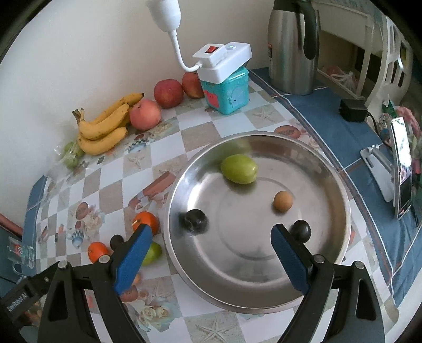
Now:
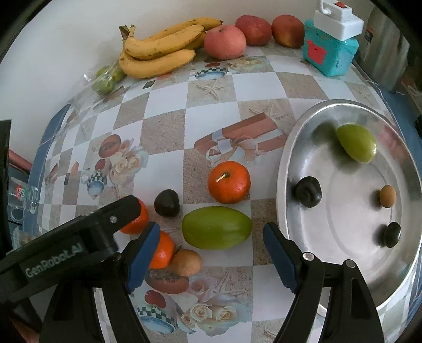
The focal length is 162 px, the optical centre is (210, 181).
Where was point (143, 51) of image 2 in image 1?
[91, 134]
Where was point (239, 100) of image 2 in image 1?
[153, 165]
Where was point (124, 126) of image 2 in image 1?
[89, 195]
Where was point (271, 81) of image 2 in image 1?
[175, 141]
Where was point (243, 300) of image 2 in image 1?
[171, 300]
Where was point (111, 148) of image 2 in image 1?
[83, 212]
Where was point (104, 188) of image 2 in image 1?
[82, 240]
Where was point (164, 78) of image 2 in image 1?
[109, 154]
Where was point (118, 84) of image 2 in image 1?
[81, 159]
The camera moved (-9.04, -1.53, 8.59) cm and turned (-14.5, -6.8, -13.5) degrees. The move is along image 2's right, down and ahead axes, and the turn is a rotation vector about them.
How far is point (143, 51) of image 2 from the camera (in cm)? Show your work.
Match in image 1: (91, 134)
Lens distortion: too large to triangulate
Estimated depth: about 20.4 cm
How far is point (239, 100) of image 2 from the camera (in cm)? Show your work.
Match in image 1: (153, 165)
Lens distortion: too large to triangulate
Estimated depth: about 18.7 cm
